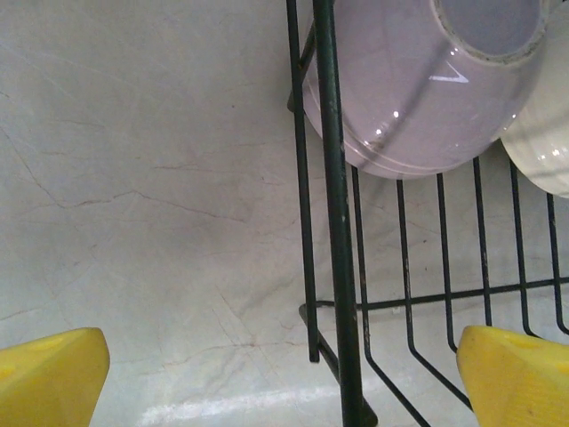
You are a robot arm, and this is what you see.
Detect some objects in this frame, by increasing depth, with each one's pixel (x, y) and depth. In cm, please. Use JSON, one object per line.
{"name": "dark green wire rack", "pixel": [345, 366], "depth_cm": 7.5}
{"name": "light purple bowl", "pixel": [427, 86], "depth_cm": 12.2}
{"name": "cream ceramic bowl", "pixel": [537, 141], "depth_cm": 18.0}

